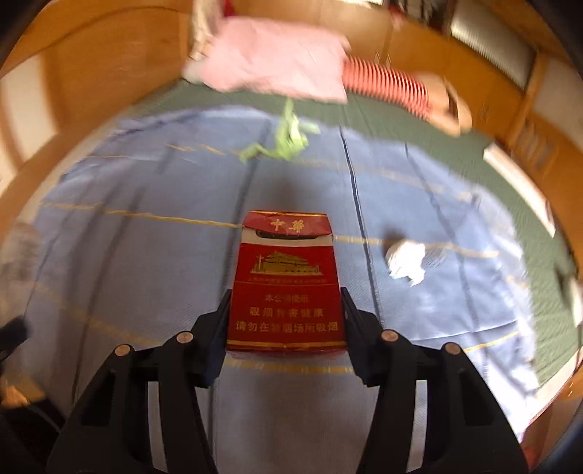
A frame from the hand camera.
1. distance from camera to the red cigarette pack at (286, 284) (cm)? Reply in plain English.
The camera is 11.1 centimetres from the red cigarette pack at (286, 284).
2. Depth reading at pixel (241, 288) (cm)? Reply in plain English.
It's 10.8 centimetres away.
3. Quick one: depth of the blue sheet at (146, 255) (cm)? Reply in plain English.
That's 22.5 centimetres.
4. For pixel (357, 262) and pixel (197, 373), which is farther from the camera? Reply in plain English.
Pixel (357, 262).
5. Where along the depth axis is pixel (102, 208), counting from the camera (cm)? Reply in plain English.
Somewhere near 25.9 centimetres.
